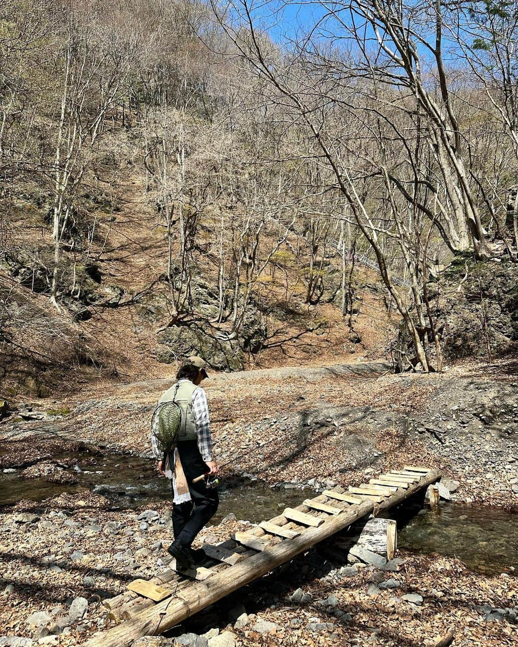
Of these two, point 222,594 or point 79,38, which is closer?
point 222,594

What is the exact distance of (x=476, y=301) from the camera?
13406mm

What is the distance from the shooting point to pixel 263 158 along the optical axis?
40.6 ft

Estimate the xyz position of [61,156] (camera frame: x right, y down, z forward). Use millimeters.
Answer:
(-9661, -8162, 21406)

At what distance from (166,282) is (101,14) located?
15395 mm

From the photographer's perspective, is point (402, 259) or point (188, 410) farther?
point (402, 259)

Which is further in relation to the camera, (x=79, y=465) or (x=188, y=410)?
(x=79, y=465)

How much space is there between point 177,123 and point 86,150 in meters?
4.63

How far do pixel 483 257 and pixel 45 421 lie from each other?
13956 millimetres

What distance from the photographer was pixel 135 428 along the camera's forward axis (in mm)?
11180

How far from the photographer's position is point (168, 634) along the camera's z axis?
3.44 metres

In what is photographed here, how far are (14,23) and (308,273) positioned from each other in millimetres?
20178

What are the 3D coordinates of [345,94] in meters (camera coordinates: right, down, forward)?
(2.16, -5.74, 10.98)

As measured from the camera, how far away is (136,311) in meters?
22.2

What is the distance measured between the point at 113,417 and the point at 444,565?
9660 mm

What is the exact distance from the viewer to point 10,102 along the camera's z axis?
1413 cm

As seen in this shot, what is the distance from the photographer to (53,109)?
21.3 meters

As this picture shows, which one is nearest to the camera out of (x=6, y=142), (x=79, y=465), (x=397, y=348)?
(x=6, y=142)

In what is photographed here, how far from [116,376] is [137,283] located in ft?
24.2

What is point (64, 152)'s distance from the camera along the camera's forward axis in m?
22.0

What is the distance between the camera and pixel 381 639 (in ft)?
11.2

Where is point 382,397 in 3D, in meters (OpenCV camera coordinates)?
(3.00, 1.80, 10.70)

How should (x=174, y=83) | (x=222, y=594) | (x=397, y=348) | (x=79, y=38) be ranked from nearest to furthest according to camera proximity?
(x=222, y=594) < (x=397, y=348) < (x=79, y=38) < (x=174, y=83)
